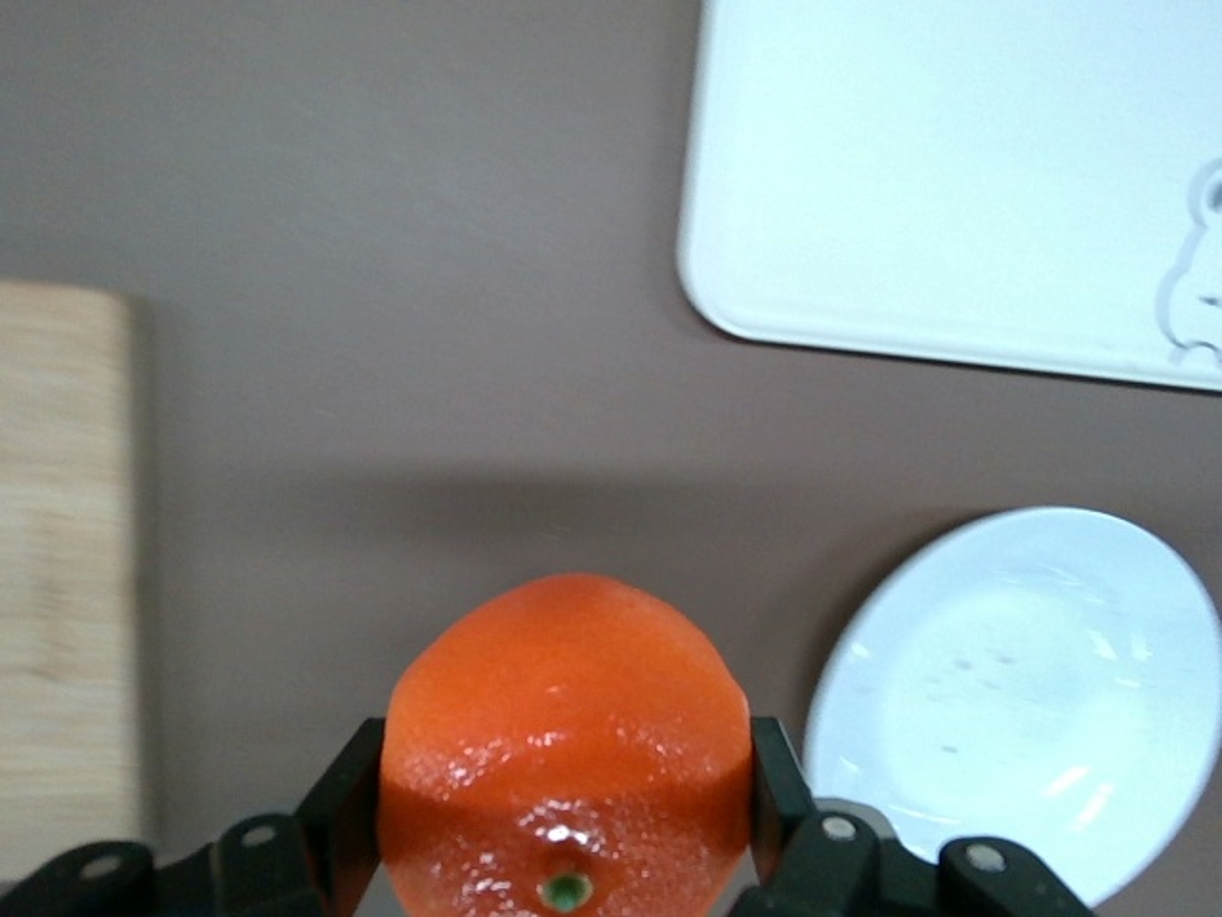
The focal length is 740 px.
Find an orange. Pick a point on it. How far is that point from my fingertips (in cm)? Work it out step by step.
Where the fingertips would meet: pixel (570, 746), depth ≈ 16.4 cm
Orange: pixel (566, 753), depth ≈ 12.4 cm
Ahead = object depth − fingertip depth = 12.4 − 16.4 = -4.0 cm
Right of the fingertips ≈ 0.2 cm
Down from the fingertips ≈ -1.4 cm
Distance = √(ahead² + right² + down²) = √((-4.0)² + 0.2² + (-1.4)²) = 4.2 cm
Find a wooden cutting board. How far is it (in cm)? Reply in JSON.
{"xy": [69, 549], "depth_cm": 28.4}
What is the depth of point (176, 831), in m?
0.321
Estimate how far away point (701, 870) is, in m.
0.130
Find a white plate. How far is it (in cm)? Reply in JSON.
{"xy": [1020, 688], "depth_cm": 38.4}
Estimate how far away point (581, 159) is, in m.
0.309
